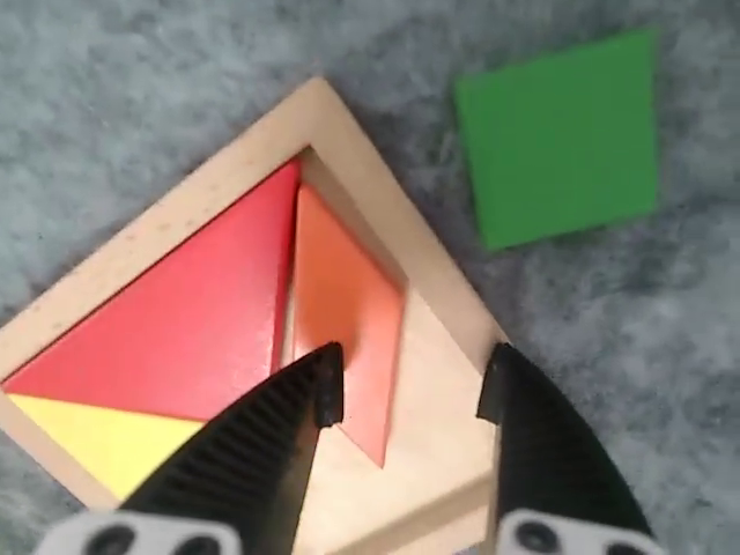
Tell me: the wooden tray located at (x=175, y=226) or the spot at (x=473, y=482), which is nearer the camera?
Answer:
The wooden tray located at (x=175, y=226).
